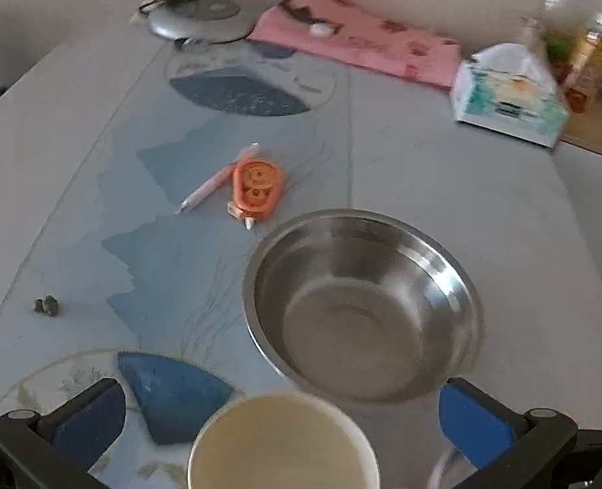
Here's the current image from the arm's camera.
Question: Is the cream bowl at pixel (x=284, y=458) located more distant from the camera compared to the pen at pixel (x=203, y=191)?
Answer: No

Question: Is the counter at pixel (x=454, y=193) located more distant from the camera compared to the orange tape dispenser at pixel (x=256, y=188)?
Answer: Yes

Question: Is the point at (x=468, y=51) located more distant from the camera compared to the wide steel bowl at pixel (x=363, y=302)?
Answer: Yes

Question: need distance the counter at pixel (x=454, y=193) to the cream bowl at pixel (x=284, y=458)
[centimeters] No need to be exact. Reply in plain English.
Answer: A string stretched from the counter at pixel (x=454, y=193) to the cream bowl at pixel (x=284, y=458) would measure 39 cm.

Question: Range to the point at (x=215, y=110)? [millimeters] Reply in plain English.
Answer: The point at (x=215, y=110) has a depth from the camera of 610 mm.

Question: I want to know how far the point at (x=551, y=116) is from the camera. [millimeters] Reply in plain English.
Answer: From where the picture was taken, the point at (x=551, y=116) is about 653 mm away.

